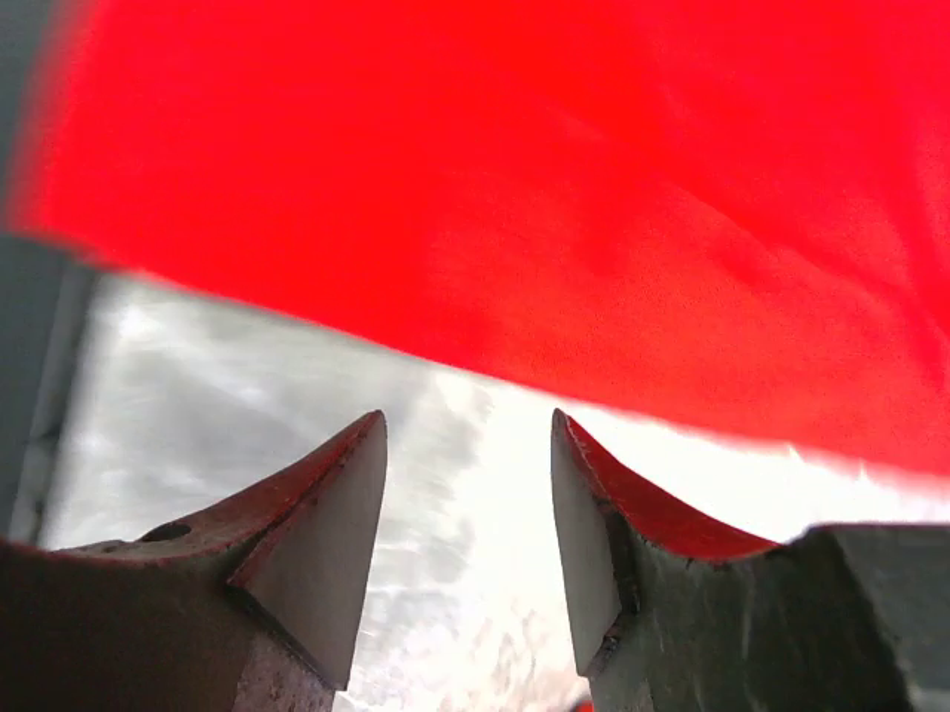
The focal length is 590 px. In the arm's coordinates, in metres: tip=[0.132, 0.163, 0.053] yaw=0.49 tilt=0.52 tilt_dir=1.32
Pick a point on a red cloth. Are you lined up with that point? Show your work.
Red cloth: pixel (658, 208)
Going straight down, the gripper lands at: (417, 344)
Offset right in the picture ~ 0.086 m
Offset up in the picture ~ 0.036 m
Picture right, in the arm's axes = (cos(yaw), sin(yaw)) = (cos(0.49), sin(0.49)) = (0.882, 0.471)
Picture up, in the arm's axes = (-sin(yaw), cos(yaw)) = (-0.471, 0.882)
Move = offset right * picture right + offset up * picture up = 0.086 * (0.882, 0.471) + 0.036 * (-0.471, 0.882) = (0.059, 0.072) m
New position = tip + move = (0.132, 0.163) + (0.059, 0.072) = (0.191, 0.235) m
Length of the move = sqrt(0.059**2 + 0.072**2) = 0.093 m
Lined up (within 0.02 m)? 0.093 >= 0.02, so no
